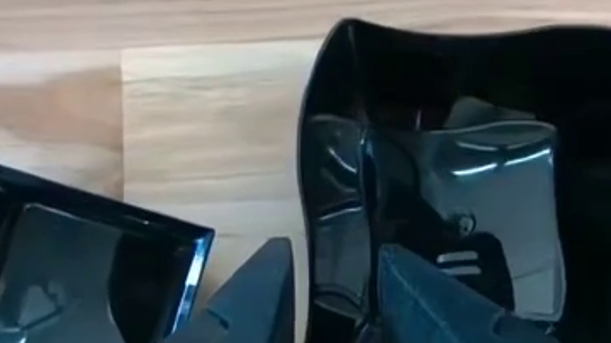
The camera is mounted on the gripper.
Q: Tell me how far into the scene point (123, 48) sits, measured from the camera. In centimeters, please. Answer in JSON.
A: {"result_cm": 15.2}
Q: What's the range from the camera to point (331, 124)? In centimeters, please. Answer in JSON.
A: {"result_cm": 13.5}
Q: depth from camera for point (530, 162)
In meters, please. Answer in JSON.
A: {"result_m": 0.144}
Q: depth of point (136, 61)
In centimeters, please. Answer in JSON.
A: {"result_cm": 15.1}
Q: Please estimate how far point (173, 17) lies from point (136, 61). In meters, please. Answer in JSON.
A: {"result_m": 0.016}
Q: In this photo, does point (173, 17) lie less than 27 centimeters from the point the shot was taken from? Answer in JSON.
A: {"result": true}
